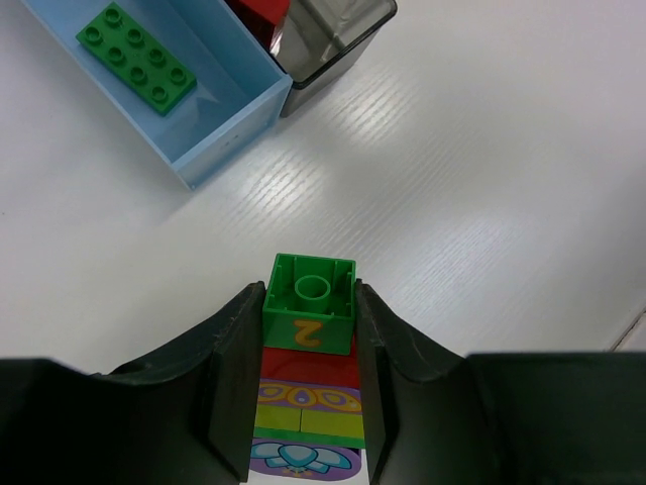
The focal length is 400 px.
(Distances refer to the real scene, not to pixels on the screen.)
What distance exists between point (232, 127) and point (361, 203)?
11.7cm

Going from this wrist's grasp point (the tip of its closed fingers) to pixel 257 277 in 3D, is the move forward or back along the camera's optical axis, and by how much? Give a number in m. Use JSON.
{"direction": "forward", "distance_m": 0.115}

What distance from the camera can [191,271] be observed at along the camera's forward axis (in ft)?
0.835

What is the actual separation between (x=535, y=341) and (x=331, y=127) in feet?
0.751

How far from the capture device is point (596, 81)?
1.085ft

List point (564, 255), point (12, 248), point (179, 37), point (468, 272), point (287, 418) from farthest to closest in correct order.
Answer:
point (564, 255) → point (468, 272) → point (179, 37) → point (12, 248) → point (287, 418)

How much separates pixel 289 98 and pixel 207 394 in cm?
19.0

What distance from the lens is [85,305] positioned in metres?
0.240

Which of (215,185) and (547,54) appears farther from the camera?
(547,54)

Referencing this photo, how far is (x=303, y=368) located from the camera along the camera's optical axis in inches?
6.00

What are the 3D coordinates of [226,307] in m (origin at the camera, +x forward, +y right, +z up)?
(0.117, -0.030, -0.019)

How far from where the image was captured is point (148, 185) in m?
0.250

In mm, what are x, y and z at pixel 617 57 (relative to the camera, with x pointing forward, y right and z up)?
(336, 249, 159)

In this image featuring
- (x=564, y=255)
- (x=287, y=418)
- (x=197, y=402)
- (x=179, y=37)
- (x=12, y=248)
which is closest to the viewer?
(x=197, y=402)

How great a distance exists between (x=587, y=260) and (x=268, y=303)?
301 mm

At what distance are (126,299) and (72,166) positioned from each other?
0.289 ft

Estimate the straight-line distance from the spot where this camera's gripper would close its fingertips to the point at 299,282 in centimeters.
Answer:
0.7

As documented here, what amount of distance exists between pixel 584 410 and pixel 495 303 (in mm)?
296

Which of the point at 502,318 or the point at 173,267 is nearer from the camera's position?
the point at 173,267

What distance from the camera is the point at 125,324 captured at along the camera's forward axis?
0.803ft

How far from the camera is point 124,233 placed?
24.6 cm

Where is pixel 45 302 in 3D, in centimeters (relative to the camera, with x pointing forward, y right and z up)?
(23.5, -16.9, -3.6)

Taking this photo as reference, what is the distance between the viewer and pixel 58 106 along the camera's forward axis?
0.784 ft

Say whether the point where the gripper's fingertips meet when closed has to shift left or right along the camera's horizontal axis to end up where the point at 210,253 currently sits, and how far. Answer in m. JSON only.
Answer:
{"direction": "left", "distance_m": 0.069}

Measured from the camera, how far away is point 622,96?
336 millimetres

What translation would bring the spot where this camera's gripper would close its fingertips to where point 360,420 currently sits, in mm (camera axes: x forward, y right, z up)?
(19, 21, -57)

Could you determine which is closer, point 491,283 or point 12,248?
point 12,248
